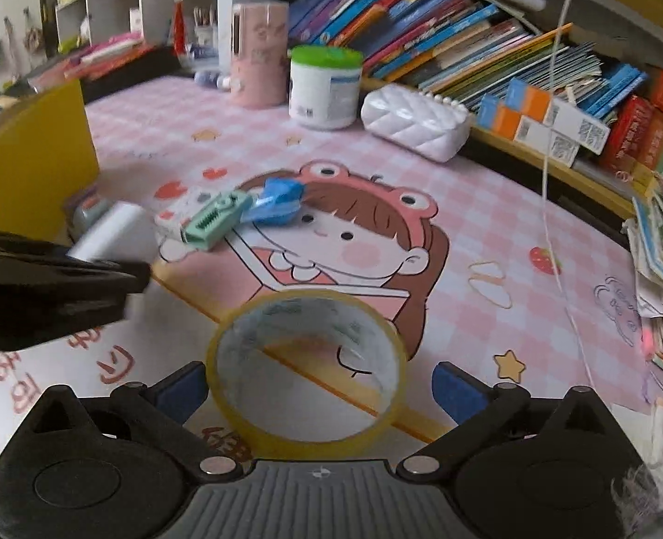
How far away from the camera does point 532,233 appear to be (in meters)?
0.311

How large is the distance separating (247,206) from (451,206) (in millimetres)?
192

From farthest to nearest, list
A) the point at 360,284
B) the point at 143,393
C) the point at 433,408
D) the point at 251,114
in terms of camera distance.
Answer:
the point at 251,114, the point at 360,284, the point at 433,408, the point at 143,393

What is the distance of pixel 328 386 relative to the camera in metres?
0.183

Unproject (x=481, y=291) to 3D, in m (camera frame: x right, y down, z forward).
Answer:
(0.114, 0.016, 0.245)

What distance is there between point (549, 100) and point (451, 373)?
1.319 ft

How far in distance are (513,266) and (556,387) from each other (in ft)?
0.382

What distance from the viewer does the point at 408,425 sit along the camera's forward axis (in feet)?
0.557

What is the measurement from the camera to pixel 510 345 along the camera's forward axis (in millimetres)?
212

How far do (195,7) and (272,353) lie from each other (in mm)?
1009

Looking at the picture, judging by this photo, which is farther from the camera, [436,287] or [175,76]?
[175,76]

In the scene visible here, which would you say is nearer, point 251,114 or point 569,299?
point 569,299

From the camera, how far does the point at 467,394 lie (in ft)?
0.324

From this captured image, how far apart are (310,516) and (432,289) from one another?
0.214 metres

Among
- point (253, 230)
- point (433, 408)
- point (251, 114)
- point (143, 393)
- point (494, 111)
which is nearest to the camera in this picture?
point (143, 393)

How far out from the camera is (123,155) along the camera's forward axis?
34.8cm

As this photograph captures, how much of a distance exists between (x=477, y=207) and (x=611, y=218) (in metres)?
0.231

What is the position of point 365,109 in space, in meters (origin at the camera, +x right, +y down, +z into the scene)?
(0.042, -0.195, 0.389)

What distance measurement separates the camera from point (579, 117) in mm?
317

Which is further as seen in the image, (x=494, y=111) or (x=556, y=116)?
(x=494, y=111)

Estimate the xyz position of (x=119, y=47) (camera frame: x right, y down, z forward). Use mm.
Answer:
(-498, -542, 585)

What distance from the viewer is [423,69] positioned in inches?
17.84

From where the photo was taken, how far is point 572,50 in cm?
30.8
